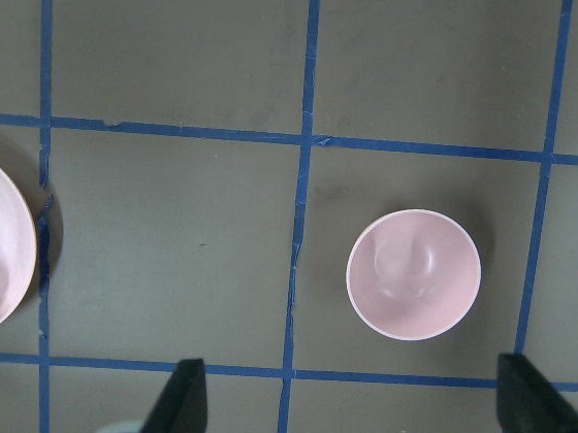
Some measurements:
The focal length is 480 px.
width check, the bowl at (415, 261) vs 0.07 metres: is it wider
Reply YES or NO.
YES
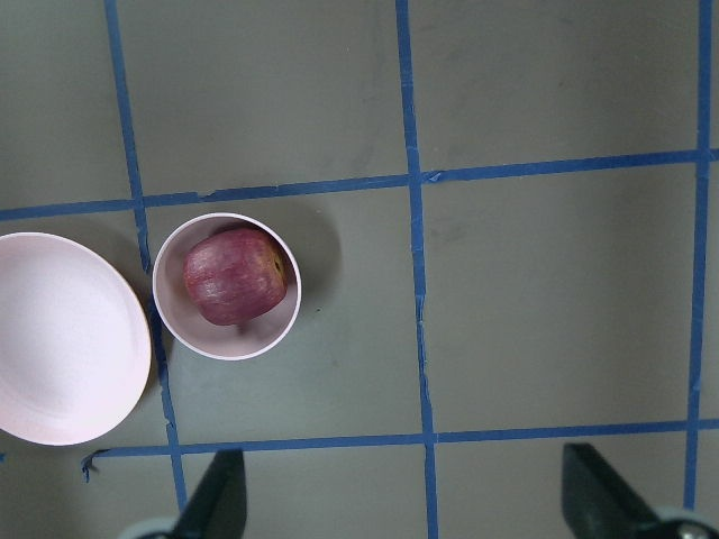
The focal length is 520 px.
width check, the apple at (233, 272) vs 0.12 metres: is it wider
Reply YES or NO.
NO
